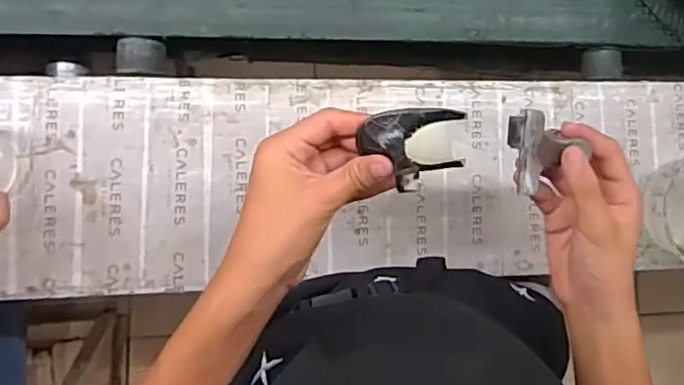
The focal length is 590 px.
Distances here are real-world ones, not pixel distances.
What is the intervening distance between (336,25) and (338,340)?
314 millimetres

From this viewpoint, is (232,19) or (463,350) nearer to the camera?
(463,350)

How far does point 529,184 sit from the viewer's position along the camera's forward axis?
405 millimetres

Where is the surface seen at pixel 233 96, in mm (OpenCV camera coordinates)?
(-99, -92, 578)

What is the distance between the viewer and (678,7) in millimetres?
580

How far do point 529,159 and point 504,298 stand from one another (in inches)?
7.00

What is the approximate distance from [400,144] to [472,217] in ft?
0.75

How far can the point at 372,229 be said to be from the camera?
1.908ft

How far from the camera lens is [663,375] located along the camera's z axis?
4.967ft

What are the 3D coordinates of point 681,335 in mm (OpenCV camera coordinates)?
(882, 372, 1468)

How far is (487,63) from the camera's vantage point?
28.84 inches

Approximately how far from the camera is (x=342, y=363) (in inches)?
15.36

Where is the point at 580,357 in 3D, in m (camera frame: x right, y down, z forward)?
(0.178, 0.121, 0.432)

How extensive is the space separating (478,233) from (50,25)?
0.44 meters

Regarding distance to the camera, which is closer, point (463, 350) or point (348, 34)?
point (463, 350)

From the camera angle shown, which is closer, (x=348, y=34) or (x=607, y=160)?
(x=607, y=160)

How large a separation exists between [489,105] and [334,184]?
0.826 ft

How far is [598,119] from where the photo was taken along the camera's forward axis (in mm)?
570

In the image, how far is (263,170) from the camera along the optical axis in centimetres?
39.7

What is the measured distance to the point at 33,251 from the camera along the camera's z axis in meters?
0.58

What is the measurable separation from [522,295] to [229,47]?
0.42 meters
